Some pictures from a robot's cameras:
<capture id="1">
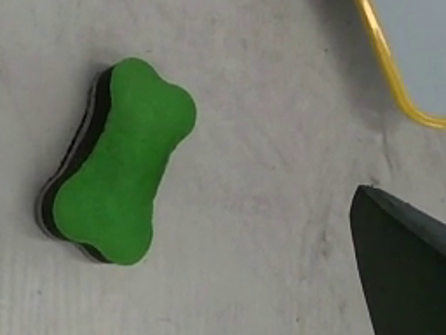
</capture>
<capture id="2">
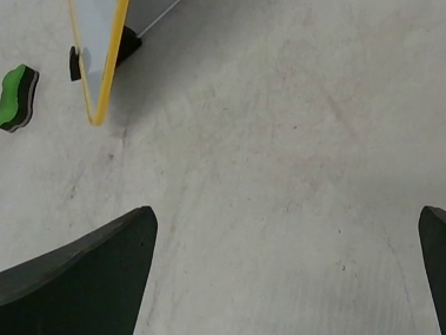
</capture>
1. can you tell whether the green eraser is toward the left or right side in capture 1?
Left
